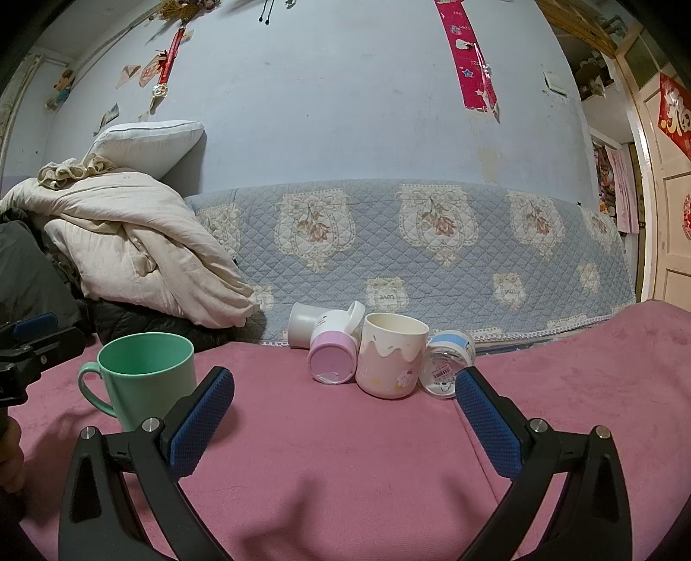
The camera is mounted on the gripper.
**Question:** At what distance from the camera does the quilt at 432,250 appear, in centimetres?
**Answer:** Approx. 56.9 cm

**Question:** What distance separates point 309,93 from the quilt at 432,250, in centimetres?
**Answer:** Approx. 59.6 cm

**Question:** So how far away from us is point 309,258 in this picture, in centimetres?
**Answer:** Approx. 60.3 cm

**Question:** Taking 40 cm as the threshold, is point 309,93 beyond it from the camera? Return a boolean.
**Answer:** True

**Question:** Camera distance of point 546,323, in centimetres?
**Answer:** Approx. 48.5 cm

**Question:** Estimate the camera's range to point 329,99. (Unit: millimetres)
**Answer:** Approx. 637 mm

